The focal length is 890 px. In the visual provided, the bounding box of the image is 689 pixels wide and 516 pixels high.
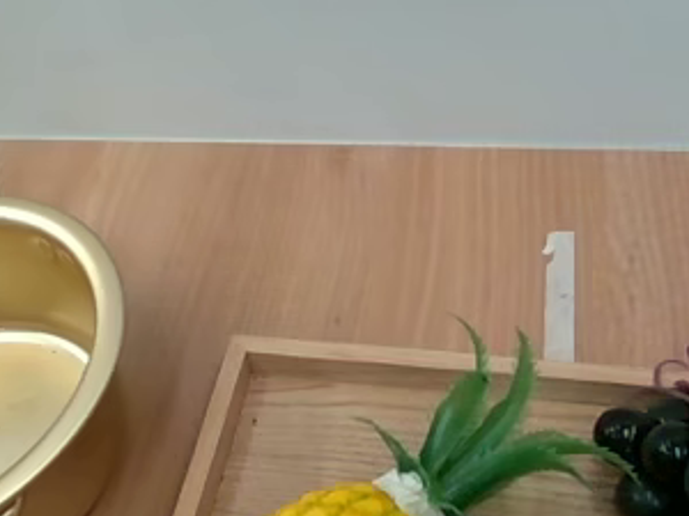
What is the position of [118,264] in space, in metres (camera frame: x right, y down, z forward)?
(-0.111, 0.004, 0.432)

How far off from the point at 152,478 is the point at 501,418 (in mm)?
148

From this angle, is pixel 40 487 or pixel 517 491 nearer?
pixel 40 487

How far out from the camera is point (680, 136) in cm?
43.6

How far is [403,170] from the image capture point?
45.4 cm

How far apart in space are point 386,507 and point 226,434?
0.097 m

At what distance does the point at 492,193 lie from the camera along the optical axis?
43.4 cm

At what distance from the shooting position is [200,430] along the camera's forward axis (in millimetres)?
359

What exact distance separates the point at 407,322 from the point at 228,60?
0.537 feet

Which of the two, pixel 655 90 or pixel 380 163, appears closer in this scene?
pixel 655 90

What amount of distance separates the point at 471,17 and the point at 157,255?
0.184 meters

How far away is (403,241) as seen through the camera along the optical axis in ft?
1.375

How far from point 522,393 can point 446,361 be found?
0.224ft

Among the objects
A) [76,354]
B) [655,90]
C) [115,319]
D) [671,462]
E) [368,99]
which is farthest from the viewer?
[368,99]

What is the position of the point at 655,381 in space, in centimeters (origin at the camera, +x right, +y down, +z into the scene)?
(11.2, 4.5, 32.2)

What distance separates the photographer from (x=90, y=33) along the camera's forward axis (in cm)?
44.7

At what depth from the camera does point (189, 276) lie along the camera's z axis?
16.51 inches

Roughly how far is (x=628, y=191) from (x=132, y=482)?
0.261 metres

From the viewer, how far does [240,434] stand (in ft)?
1.135

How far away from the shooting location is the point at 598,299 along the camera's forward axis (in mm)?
383

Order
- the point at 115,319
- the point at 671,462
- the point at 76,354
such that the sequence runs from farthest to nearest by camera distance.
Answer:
the point at 76,354, the point at 115,319, the point at 671,462

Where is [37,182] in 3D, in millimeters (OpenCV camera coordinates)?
(-167, -41, 482)
